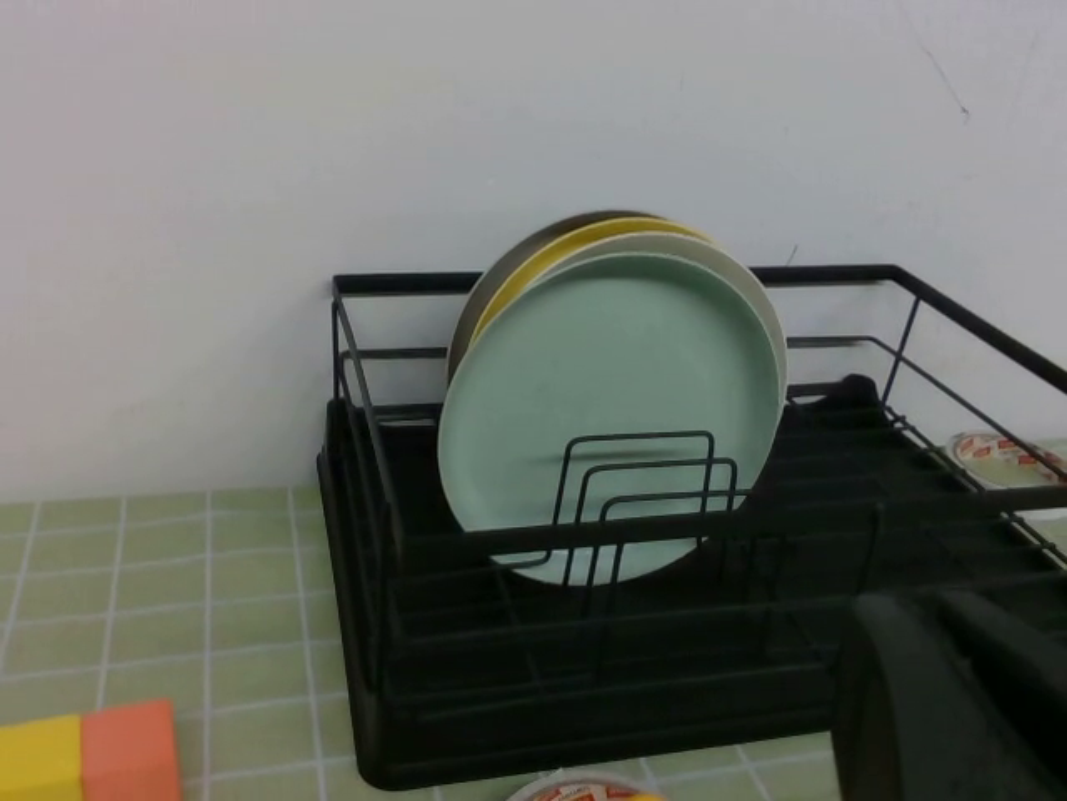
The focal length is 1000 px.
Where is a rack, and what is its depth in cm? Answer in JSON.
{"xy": [487, 671], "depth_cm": 49.6}
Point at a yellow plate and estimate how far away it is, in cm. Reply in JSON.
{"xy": [569, 242], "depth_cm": 53.2}
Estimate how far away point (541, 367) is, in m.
0.556
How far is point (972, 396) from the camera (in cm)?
80.2
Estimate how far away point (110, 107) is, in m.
0.551
